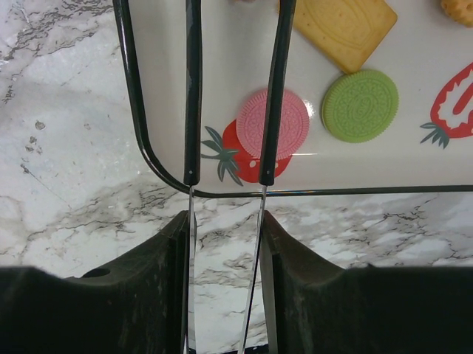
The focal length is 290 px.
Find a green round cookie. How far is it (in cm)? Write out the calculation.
Position in the image: (360, 103)
Endpoints: (322, 118), (397, 95)
Apparent span = √((397 − 322)² + (118 − 95)²) = 78 px
Real span ≈ 4.5 cm
Depth = focal length × real span / apparent span = 290 × 4.5 / 78 = 16.7 cm
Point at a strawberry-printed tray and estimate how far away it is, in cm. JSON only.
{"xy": [423, 154], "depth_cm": 19.8}
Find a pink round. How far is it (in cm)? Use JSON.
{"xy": [294, 116], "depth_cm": 17.4}
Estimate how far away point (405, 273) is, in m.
0.033
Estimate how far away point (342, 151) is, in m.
0.193
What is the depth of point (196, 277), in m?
0.249
